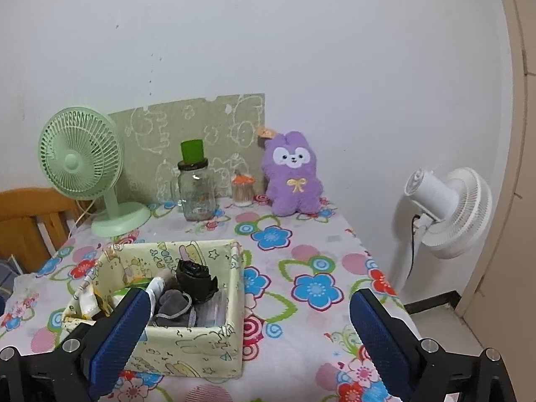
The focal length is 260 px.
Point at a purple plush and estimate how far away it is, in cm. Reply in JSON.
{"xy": [289, 160], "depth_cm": 60.0}
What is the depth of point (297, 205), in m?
0.59
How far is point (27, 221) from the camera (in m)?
0.70
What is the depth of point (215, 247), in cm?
34.1
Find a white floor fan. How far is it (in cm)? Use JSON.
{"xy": [457, 205], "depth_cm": 55.2}
